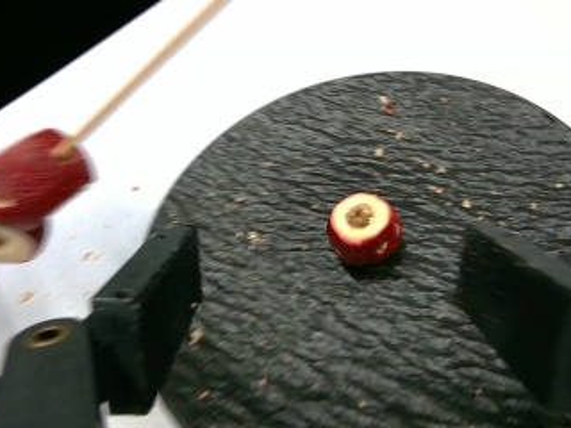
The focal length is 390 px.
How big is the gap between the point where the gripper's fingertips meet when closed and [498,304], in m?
0.047

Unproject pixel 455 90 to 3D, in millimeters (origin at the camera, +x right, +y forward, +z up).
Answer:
(89, 198, 65)

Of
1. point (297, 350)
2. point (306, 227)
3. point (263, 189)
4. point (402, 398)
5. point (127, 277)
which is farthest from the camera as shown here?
point (263, 189)

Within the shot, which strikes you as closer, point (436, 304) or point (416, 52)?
point (436, 304)

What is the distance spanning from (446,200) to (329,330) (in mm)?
80

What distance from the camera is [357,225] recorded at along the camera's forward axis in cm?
16.2

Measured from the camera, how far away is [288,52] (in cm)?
30.9

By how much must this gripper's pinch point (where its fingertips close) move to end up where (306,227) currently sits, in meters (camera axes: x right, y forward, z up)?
(-0.002, 0.080, 0.000)

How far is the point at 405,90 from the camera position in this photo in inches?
8.35

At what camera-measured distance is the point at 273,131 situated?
0.752 feet

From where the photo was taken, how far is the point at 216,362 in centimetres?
15.8

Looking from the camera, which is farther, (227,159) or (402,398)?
(227,159)

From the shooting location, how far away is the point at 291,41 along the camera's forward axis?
317 millimetres

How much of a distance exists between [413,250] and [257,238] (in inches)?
2.98

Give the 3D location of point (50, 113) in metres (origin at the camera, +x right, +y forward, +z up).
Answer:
(-0.224, 0.376, 0.097)

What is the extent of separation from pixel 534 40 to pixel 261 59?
7.59 inches

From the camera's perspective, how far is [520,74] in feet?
0.721

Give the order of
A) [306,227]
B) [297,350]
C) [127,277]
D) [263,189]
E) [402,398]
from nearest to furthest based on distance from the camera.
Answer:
[127,277] < [402,398] < [297,350] < [306,227] < [263,189]

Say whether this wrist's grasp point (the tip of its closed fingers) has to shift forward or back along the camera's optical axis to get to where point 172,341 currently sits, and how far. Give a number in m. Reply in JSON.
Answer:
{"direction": "back", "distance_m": 0.030}

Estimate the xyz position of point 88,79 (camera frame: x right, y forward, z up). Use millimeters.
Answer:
(-198, 395, 136)

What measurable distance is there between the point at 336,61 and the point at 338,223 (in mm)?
166

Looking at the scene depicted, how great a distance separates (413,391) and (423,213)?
7.8 centimetres

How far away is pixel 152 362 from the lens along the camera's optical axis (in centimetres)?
7.2

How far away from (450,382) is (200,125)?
0.232 meters

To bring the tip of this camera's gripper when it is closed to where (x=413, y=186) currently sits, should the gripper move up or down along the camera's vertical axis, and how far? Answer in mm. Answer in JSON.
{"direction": "up", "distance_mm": 20}

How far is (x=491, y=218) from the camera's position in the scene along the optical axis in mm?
162

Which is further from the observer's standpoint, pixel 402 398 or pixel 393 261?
pixel 393 261
